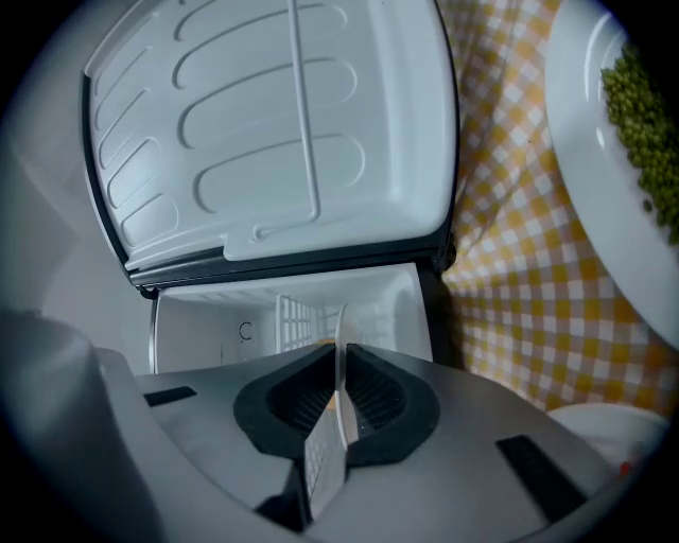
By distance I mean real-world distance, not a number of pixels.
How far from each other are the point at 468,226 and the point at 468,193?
0.105 ft

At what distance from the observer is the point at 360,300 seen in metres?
0.331

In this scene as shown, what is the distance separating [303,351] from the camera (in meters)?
0.089

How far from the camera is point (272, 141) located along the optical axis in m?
0.089

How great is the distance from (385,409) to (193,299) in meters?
0.314

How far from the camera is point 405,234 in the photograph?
3.12 inches

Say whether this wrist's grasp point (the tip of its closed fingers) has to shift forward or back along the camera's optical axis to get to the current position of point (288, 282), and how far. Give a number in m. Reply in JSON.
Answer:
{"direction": "forward", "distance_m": 0.074}

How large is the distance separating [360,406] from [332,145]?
17.7 centimetres

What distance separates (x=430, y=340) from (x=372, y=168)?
0.180 metres

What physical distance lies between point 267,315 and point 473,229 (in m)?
0.422

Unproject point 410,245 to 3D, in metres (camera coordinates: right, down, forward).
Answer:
(0.060, -0.021, 0.135)

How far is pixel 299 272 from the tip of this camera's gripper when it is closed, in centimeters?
9.1

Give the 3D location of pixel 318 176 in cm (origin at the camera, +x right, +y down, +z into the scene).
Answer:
(-1.6, -6.7, 10.5)

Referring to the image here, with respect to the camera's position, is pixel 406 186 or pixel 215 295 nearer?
pixel 406 186

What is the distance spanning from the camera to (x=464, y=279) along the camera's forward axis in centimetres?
14.9

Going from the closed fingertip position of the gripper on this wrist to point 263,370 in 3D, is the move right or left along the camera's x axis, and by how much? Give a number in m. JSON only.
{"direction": "left", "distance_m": 0.029}

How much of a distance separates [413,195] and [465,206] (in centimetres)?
7.8

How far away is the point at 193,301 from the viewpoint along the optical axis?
22.7 cm

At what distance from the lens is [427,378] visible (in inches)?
2.35

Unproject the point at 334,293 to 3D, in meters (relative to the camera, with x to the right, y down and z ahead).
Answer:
(-0.011, 0.037, 0.244)

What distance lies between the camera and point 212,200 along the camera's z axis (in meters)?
0.107

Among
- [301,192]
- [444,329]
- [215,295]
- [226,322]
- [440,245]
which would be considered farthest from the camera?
[226,322]

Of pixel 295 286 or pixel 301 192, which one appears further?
pixel 295 286

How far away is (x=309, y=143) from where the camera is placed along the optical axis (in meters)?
0.092

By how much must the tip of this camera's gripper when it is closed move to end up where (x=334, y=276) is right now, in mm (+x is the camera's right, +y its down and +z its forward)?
(-1, -45, 73)

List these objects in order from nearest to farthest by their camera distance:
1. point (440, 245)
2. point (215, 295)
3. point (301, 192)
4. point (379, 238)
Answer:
1. point (379, 238)
2. point (301, 192)
3. point (440, 245)
4. point (215, 295)
